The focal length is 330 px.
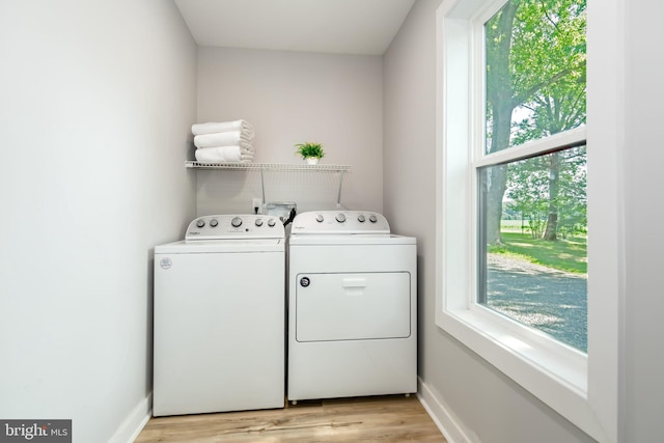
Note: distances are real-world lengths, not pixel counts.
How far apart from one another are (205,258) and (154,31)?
1188mm

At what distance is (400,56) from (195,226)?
175 cm

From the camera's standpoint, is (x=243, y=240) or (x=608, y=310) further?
(x=243, y=240)

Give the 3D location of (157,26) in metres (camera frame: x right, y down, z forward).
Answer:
(-0.91, -1.02, 1.72)

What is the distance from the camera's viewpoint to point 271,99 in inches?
99.3

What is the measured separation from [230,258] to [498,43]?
1601 mm

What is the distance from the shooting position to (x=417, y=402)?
182cm

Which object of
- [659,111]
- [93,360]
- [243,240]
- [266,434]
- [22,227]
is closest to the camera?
[659,111]

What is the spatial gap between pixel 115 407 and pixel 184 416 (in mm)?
423

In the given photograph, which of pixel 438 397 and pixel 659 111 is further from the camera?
pixel 438 397

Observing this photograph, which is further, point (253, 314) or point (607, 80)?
point (253, 314)

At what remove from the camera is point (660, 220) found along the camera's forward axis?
693mm

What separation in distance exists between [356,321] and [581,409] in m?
1.08

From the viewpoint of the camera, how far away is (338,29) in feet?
7.34

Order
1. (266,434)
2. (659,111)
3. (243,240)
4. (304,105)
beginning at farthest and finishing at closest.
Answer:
1. (304,105)
2. (243,240)
3. (266,434)
4. (659,111)

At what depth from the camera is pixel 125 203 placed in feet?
4.62

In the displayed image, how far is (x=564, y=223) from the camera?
1.05 metres

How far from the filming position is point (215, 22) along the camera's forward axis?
215cm

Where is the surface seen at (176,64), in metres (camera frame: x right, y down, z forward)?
(-0.95, -0.96, 2.02)

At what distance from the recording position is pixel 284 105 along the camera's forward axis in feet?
8.30

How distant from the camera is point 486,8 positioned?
1.49 metres

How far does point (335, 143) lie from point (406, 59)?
776 mm

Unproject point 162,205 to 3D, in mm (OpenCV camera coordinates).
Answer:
(-932, -86, 1812)
